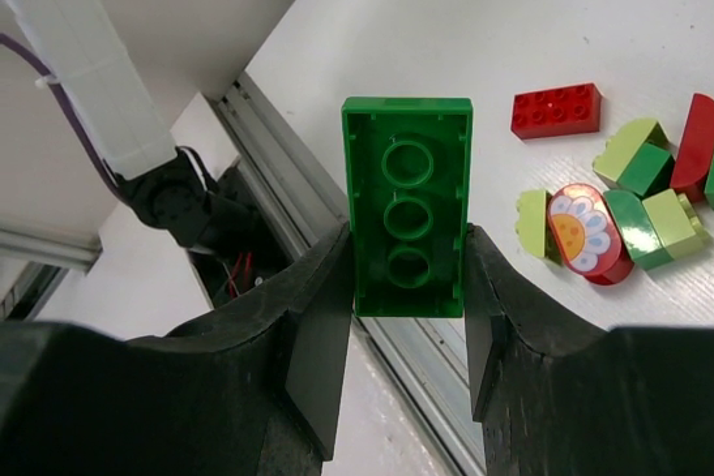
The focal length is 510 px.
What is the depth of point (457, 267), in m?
0.146
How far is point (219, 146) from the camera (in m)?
0.661
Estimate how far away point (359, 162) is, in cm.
13.3
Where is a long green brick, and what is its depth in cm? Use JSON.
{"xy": [407, 204], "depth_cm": 13.8}
